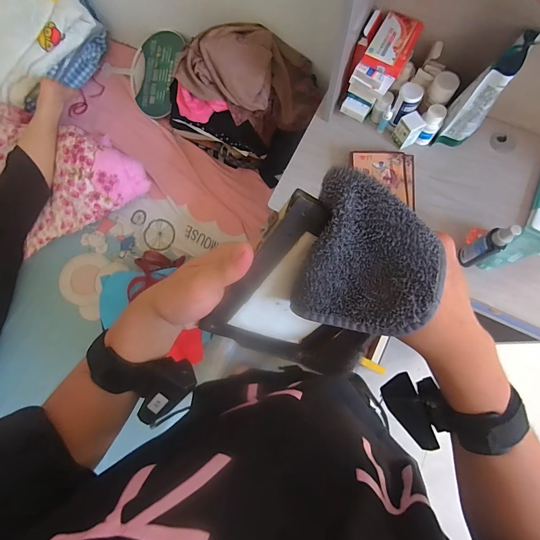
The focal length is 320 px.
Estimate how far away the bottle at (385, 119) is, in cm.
73.2
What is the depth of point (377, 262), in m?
0.211
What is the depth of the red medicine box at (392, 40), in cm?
64.8
